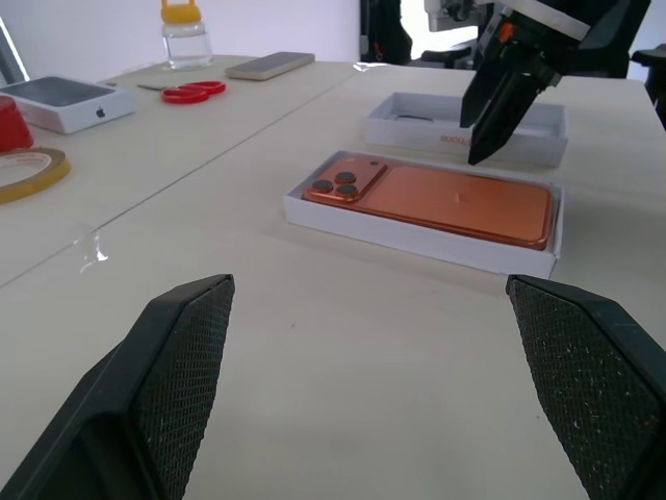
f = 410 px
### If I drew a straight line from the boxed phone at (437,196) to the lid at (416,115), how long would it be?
0.217 m

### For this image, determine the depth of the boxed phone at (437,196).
0.272 m

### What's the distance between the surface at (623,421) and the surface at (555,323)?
0.023 m

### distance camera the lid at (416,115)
0.454 m

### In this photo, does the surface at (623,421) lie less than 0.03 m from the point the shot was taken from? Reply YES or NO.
NO

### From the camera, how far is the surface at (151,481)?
0.061 m

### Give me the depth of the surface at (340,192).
0.271 m

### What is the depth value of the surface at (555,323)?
0.082 m

